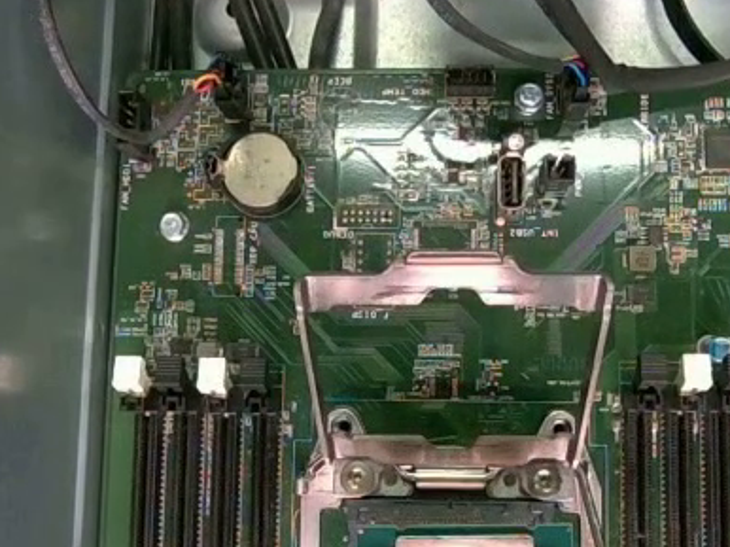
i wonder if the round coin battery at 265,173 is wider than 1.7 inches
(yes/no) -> No
